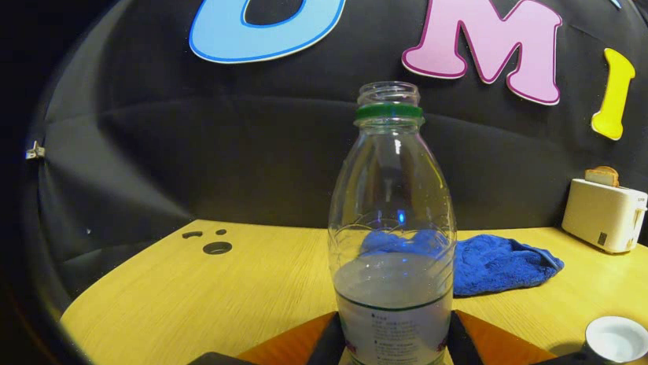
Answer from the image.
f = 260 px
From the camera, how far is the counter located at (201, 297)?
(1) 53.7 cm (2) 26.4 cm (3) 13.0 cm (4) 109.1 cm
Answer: 2
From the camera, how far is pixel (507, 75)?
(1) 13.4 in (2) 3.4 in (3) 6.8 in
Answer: 1
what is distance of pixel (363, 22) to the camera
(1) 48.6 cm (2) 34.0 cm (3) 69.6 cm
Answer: 2
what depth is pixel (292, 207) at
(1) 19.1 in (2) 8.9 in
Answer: 1
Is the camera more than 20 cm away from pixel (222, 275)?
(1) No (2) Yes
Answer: 2
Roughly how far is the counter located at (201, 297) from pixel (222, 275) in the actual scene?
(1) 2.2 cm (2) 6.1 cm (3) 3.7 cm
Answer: 2
